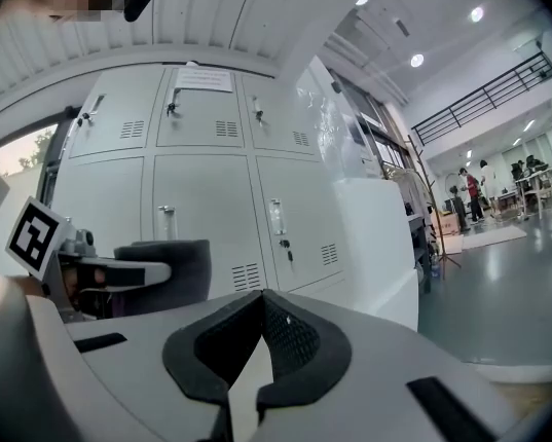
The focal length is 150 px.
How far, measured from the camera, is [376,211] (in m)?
0.62

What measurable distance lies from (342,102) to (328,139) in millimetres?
1865

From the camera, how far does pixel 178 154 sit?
350 mm

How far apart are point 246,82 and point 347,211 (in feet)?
2.20

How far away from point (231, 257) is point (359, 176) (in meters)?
0.80

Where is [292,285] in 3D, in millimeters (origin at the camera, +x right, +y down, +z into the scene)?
(49, 183, 429)

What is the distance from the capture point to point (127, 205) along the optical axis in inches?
10.79

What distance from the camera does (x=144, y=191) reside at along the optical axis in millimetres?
297

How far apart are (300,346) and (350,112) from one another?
2.56m

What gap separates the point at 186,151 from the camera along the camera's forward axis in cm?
36.1

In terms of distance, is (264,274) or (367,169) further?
(367,169)

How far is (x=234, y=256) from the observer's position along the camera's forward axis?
374mm

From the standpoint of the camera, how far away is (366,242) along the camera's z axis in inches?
22.31

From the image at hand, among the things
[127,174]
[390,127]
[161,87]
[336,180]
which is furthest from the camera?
[390,127]

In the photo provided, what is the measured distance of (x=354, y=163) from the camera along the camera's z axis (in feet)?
2.64

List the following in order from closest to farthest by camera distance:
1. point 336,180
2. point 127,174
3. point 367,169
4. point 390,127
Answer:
point 127,174 → point 336,180 → point 367,169 → point 390,127

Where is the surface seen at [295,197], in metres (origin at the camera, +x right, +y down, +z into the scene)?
(0.063, -0.073, 0.492)

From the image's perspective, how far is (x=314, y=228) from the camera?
501 millimetres

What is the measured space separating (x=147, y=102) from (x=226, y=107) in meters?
0.27

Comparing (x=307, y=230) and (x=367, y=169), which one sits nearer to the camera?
(x=307, y=230)

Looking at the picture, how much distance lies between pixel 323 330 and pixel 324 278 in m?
0.47

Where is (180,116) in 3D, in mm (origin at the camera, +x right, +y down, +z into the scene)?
(-287, -321, 367)

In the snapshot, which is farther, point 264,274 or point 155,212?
point 264,274
